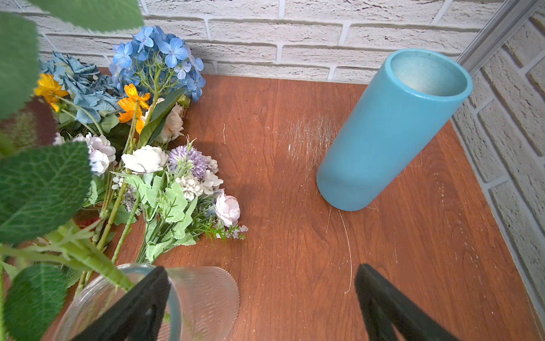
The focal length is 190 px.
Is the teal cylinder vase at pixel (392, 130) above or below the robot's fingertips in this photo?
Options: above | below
above
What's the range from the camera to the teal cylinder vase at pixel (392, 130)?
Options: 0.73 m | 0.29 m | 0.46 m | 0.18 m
0.18 m
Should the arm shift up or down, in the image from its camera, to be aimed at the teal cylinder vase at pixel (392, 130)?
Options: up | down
up
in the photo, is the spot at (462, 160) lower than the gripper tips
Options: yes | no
no
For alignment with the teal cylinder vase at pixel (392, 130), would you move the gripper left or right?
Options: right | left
right
